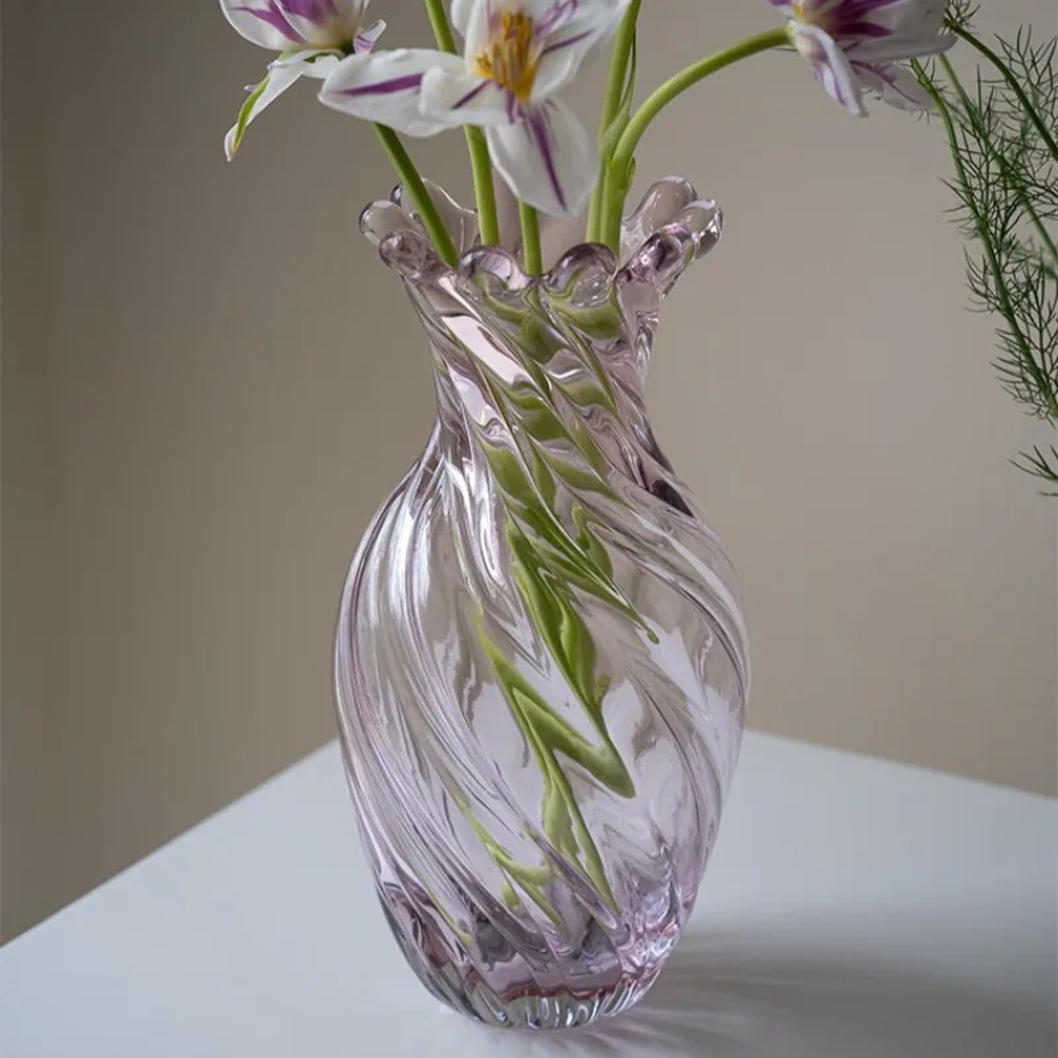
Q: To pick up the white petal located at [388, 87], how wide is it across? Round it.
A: 2 cm
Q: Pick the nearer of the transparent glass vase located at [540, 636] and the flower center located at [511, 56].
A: The flower center
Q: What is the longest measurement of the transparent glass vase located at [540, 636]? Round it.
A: 23 cm
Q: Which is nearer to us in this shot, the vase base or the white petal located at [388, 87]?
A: The white petal
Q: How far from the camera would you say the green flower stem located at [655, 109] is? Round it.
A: 58 cm
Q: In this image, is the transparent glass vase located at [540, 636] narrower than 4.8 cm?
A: Nope
